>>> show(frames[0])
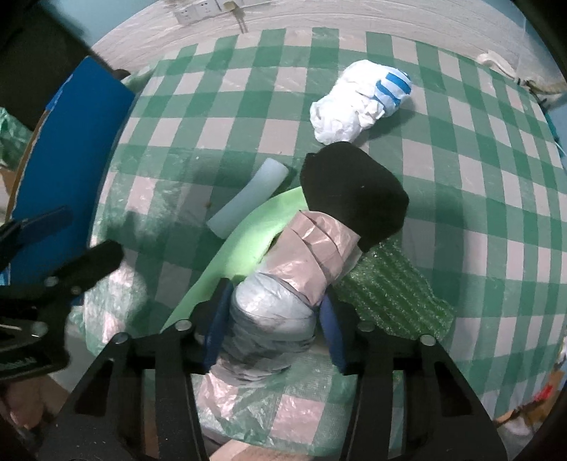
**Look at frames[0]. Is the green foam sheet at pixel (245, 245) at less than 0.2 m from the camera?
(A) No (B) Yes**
(B) Yes

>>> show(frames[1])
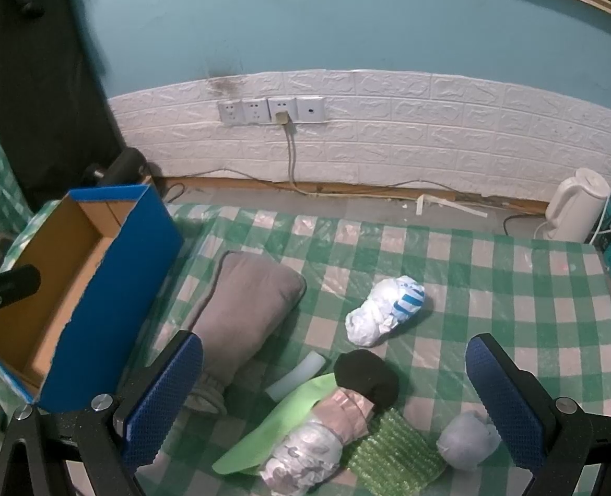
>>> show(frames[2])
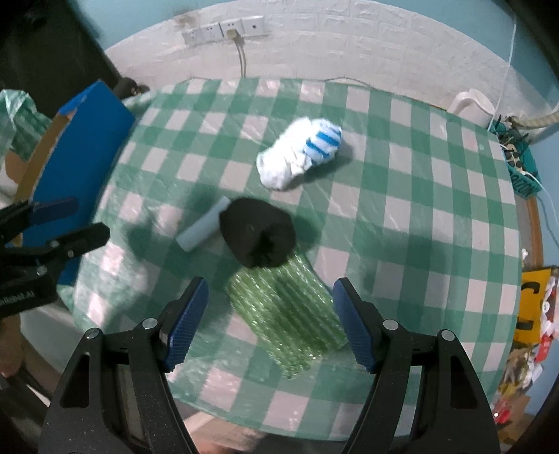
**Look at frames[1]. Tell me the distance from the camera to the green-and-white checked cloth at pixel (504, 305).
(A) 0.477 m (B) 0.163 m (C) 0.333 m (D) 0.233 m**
(C) 0.333 m

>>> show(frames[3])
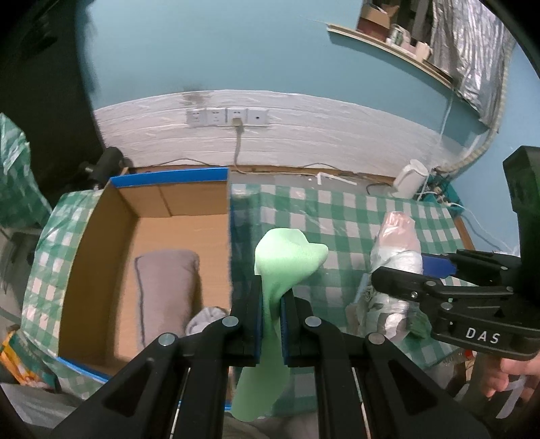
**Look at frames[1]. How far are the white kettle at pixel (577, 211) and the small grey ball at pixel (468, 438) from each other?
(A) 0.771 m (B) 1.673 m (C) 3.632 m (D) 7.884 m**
(A) 0.771 m

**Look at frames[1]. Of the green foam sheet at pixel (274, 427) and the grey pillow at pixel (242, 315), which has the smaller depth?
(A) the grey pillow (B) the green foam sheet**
(B) the green foam sheet

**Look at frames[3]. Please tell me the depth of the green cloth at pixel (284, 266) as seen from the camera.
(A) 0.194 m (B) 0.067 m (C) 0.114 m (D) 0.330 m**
(C) 0.114 m

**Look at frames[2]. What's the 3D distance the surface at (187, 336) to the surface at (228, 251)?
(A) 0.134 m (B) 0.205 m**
(A) 0.134 m

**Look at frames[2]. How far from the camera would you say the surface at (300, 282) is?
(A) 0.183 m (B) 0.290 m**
(A) 0.183 m

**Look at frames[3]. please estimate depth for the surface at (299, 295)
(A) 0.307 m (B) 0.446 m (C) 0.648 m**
(A) 0.307 m

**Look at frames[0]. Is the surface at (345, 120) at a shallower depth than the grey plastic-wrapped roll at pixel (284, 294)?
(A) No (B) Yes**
(A) No

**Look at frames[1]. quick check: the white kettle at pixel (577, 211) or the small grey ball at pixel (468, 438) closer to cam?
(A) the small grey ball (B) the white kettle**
(A) the small grey ball

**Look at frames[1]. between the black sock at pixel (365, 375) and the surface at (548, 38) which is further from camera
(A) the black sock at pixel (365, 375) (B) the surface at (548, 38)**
(B) the surface at (548, 38)

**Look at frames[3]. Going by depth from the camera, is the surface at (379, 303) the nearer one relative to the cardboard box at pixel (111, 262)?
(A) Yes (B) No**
(A) Yes

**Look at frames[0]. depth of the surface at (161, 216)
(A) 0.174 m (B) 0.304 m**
(A) 0.174 m

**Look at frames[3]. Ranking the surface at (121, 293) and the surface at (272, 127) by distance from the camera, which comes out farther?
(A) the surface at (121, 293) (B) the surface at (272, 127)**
(B) the surface at (272, 127)

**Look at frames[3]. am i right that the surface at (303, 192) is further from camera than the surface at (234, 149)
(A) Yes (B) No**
(B) No

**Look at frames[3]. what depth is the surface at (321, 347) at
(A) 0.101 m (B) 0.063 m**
(B) 0.063 m

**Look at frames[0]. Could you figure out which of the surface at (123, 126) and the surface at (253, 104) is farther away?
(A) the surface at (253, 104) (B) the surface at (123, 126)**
(B) the surface at (123, 126)

